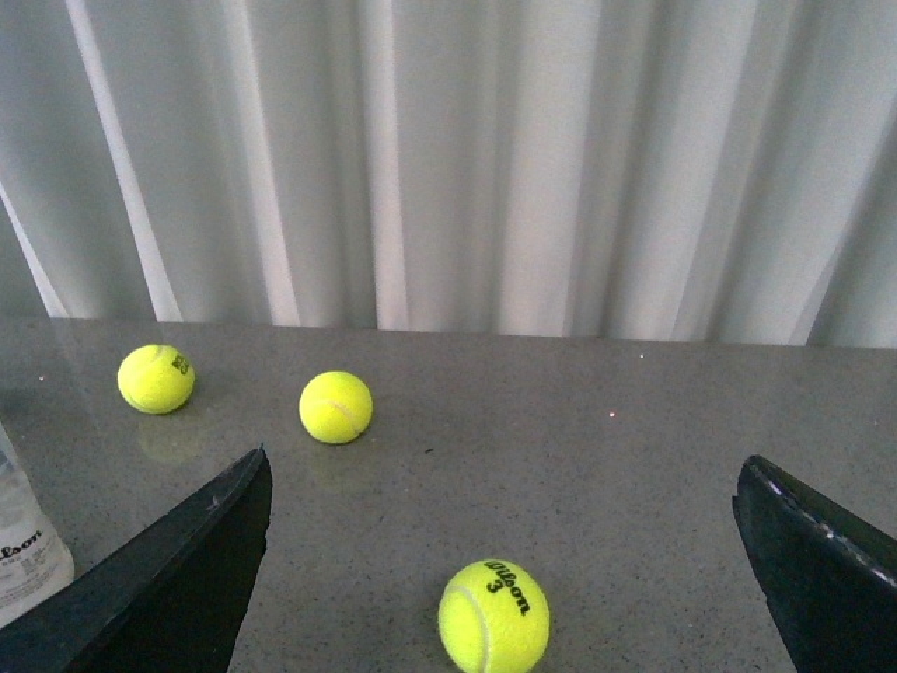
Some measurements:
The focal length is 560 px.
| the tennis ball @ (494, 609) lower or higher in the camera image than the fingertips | lower |
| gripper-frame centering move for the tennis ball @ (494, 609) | right by 0.017 meters, down by 0.220 meters |
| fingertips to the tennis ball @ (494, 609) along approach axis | 0.122 meters |
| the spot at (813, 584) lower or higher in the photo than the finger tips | lower |
